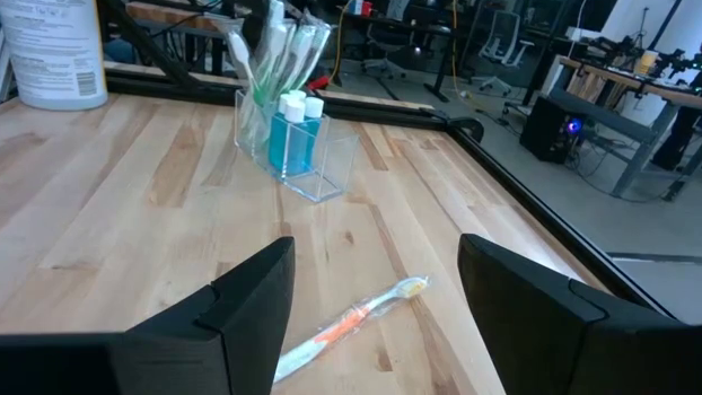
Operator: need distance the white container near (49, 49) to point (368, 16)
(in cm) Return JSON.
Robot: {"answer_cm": 370.7}
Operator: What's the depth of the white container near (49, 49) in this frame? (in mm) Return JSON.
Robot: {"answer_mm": 467}
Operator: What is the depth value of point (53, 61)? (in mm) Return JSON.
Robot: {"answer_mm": 476}
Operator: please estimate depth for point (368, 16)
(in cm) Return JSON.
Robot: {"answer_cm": 373.1}
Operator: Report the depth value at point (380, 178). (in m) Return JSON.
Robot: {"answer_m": 0.521}
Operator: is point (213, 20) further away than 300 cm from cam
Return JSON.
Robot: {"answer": false}
